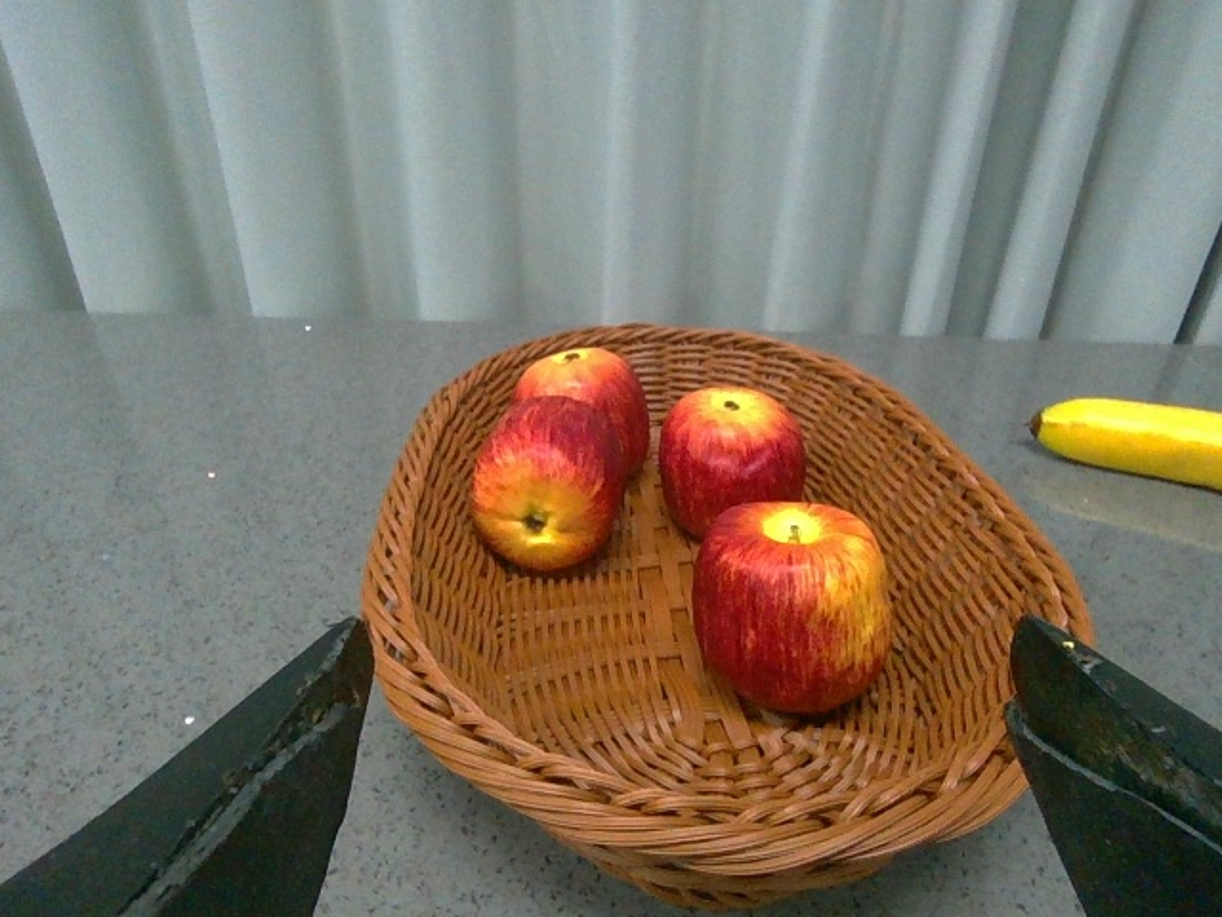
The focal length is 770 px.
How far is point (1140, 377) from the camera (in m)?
0.59
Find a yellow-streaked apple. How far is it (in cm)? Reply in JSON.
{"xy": [791, 606], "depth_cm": 23.6}
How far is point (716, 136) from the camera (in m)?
0.63
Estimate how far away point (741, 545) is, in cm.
25.0
